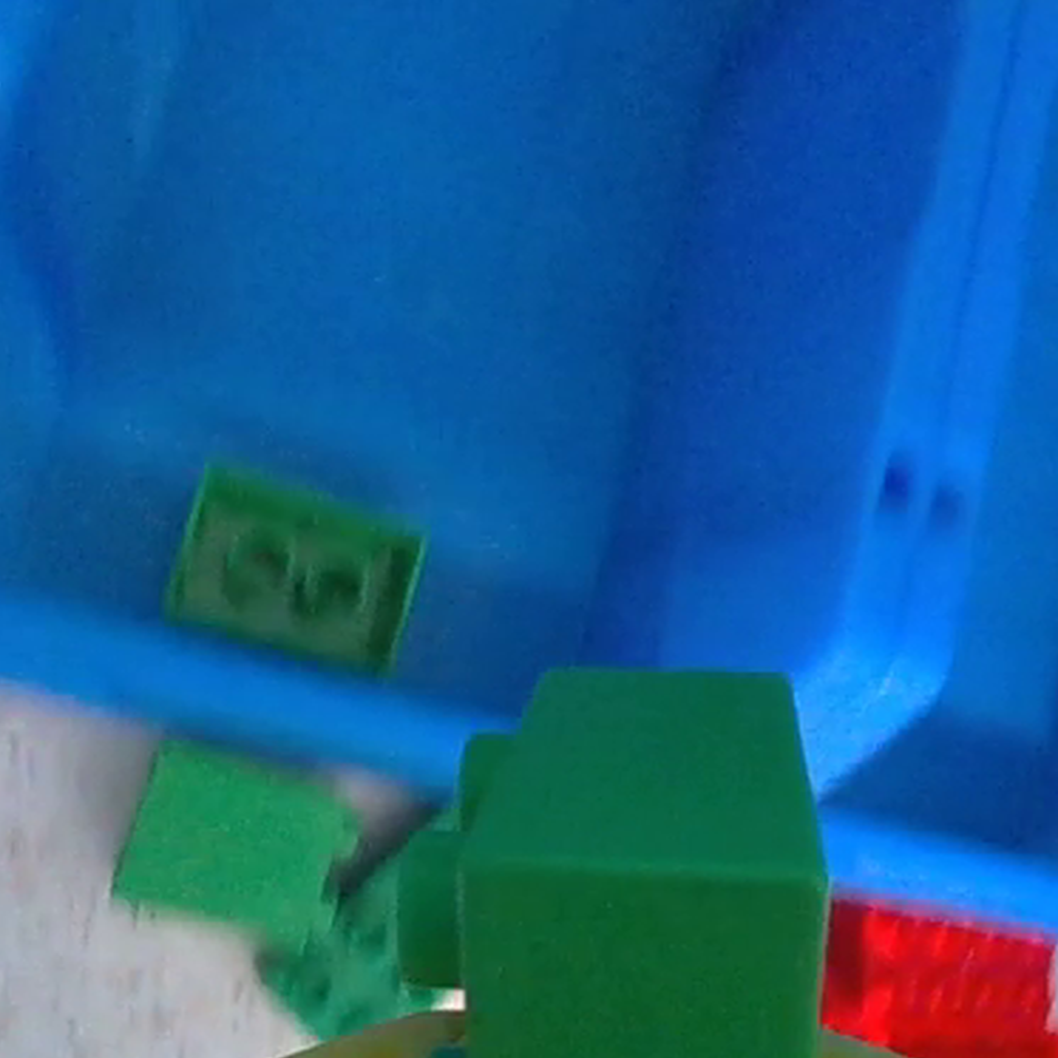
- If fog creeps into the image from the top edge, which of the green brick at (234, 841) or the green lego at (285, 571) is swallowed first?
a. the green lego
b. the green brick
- a
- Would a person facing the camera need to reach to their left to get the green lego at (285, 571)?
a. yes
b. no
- b
